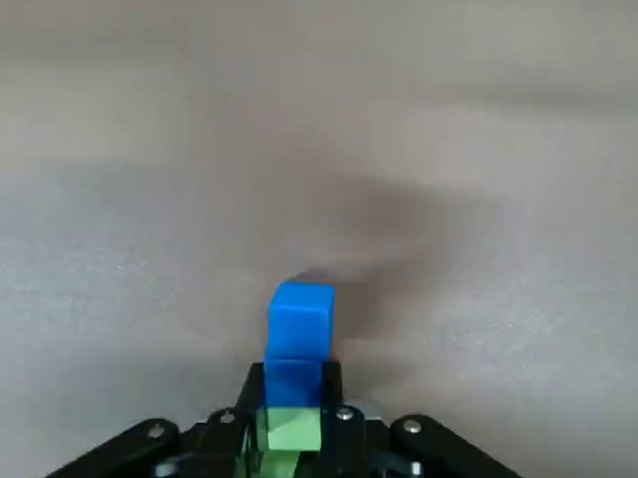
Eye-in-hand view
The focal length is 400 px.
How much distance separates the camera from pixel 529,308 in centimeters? 13.6 cm
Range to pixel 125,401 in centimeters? 17.4 cm
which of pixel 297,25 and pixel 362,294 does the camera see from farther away pixel 362,294
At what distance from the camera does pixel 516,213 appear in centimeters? 12.7 cm
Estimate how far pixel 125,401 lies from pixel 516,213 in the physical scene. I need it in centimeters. 17.6 cm
